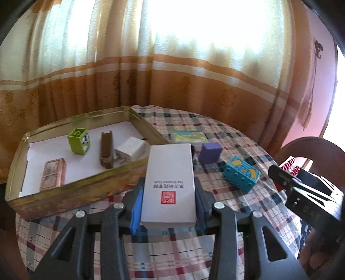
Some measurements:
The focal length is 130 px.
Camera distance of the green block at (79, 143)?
approx. 199 millimetres
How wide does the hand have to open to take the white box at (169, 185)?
approx. 40 millimetres
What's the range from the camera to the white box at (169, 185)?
approx. 100 millimetres
